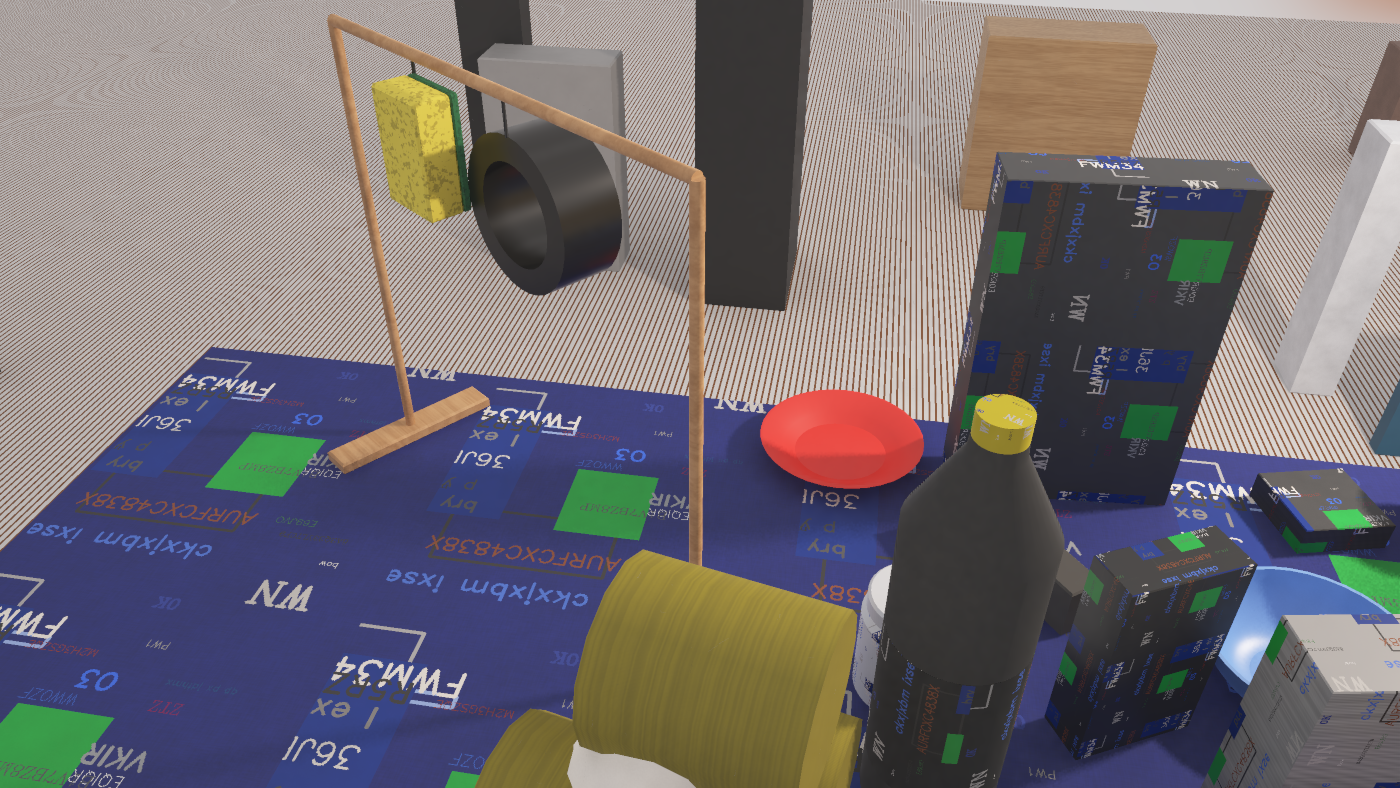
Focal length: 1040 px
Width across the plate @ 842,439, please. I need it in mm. Approximately 152 mm.
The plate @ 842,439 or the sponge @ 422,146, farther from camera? The plate.
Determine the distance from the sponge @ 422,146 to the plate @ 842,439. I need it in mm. Approximately 494 mm.
